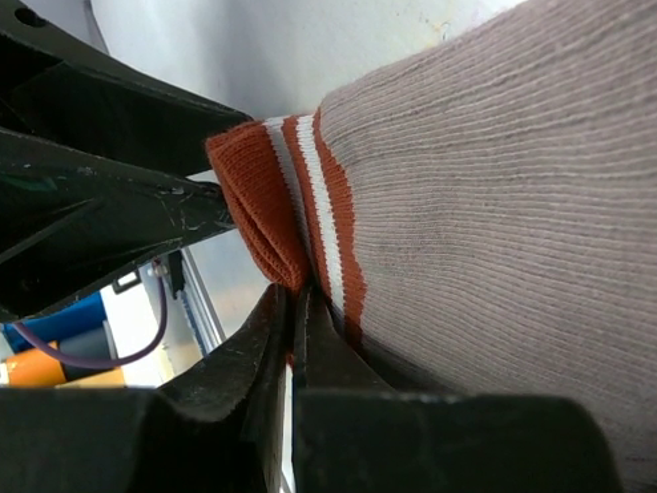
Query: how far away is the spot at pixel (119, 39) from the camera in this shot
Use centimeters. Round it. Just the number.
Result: 42
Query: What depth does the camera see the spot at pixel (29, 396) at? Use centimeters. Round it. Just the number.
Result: 3
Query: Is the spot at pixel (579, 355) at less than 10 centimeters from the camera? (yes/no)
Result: yes
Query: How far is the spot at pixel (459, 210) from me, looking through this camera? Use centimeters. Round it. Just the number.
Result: 8
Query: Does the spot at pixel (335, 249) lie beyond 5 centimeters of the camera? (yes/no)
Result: yes
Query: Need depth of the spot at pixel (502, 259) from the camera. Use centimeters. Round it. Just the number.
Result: 8
